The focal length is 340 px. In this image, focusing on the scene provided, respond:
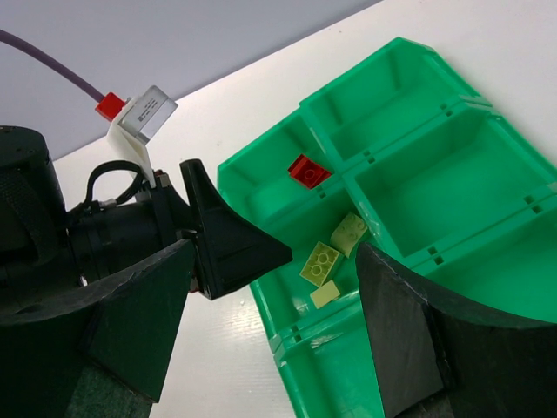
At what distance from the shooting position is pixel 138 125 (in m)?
0.241

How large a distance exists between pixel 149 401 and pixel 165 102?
20.7 cm

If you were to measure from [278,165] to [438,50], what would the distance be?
0.264 metres

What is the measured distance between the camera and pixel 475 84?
41.4cm

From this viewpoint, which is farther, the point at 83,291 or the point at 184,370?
the point at 184,370

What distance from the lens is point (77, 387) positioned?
0.070 metres

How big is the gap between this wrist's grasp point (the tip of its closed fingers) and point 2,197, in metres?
0.142

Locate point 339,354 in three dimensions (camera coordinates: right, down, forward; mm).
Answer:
(61, 164, 379)

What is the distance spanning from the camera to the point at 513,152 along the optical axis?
1.093 ft

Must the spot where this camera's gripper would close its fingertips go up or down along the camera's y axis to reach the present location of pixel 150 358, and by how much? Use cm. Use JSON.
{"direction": "down", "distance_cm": 2.9}

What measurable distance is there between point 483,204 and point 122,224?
351 mm

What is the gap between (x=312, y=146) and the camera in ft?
1.556

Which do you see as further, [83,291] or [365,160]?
[365,160]

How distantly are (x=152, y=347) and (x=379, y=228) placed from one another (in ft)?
0.833

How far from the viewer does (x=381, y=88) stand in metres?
0.440

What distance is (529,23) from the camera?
406mm

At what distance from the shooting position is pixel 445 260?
29.0 cm

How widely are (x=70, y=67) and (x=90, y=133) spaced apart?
0.617 feet

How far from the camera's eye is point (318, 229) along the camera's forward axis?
42.1cm

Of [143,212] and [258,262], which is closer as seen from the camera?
[143,212]

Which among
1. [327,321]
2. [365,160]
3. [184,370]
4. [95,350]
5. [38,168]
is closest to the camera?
[95,350]

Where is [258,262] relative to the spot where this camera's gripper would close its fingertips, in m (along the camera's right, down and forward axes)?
(-0.016, 0.025, 0.119)

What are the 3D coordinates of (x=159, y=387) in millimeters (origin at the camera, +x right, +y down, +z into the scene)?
(-42, 60, 113)

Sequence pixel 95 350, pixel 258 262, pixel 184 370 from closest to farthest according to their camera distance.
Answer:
1. pixel 95 350
2. pixel 258 262
3. pixel 184 370

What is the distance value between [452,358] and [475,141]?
1.256 ft

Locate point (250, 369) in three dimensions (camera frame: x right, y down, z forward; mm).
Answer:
(-44, 204, 427)

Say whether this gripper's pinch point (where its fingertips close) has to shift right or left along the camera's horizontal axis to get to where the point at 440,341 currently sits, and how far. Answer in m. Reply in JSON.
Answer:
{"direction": "right", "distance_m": 0.036}
